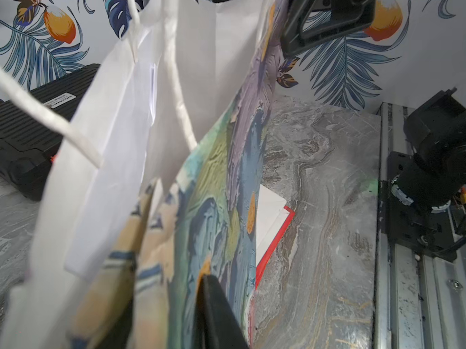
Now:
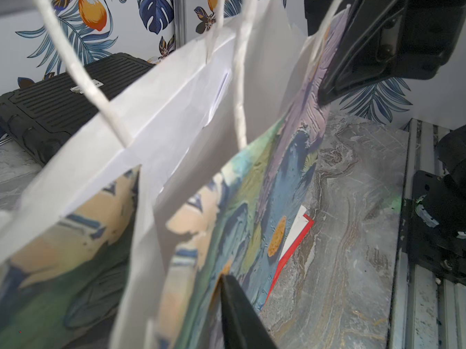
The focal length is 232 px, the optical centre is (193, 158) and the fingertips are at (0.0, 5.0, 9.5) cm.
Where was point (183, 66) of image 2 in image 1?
[118, 69]
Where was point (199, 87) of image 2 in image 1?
[137, 87]
